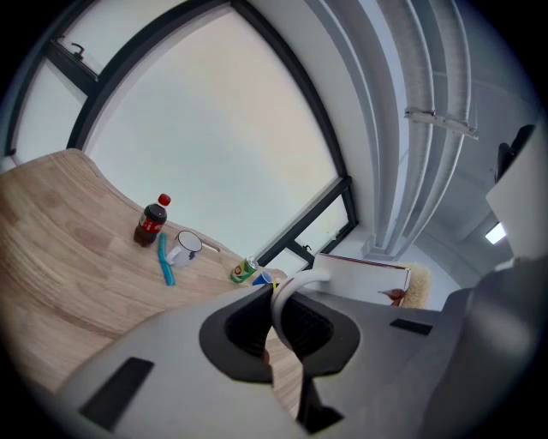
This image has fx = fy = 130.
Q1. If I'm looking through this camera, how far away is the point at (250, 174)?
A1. It's 0.829 m away.

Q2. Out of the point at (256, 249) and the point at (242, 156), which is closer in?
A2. The closer one is the point at (242, 156).

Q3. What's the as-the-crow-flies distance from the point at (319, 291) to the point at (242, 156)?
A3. I'd say 0.826 m.

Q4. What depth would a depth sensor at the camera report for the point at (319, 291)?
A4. It's 0.098 m away.

